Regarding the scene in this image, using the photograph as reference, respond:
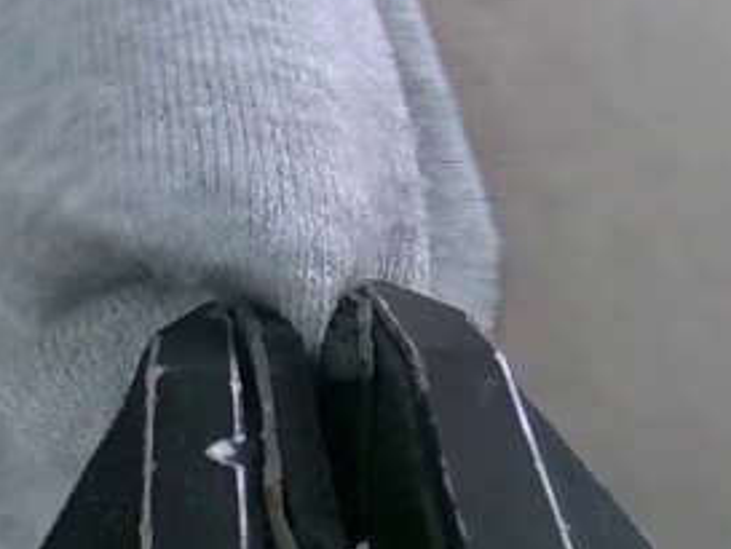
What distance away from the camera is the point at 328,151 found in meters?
0.10

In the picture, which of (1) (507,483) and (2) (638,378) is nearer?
(1) (507,483)

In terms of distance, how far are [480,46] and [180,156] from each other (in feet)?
0.22

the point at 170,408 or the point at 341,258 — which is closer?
the point at 170,408

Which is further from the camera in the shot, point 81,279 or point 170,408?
point 81,279

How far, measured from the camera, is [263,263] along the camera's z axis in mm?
93

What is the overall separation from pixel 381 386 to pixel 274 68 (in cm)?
4.0

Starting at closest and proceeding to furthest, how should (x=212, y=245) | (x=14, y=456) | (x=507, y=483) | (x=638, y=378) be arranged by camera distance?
1. (x=507, y=483)
2. (x=212, y=245)
3. (x=14, y=456)
4. (x=638, y=378)

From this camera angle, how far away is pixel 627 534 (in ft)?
0.22

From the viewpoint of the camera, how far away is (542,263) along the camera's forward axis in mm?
145

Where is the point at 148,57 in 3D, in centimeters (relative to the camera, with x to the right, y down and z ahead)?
(-2.2, -2.2, 10.3)

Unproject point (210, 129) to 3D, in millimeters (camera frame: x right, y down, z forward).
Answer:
(-15, -14, 98)

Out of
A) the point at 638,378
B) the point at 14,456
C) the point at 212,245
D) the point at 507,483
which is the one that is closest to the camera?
the point at 507,483

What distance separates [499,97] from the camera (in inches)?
5.88

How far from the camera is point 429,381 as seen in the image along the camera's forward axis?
0.07 meters

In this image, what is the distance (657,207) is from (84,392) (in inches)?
3.43

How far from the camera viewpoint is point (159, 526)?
0.207 ft

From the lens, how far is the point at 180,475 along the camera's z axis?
0.220 ft

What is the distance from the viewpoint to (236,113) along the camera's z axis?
0.10m

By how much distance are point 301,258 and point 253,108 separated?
17 millimetres

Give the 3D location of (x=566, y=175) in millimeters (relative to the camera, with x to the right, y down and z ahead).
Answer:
(27, -14, 149)

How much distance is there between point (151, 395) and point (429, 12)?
9.2 centimetres
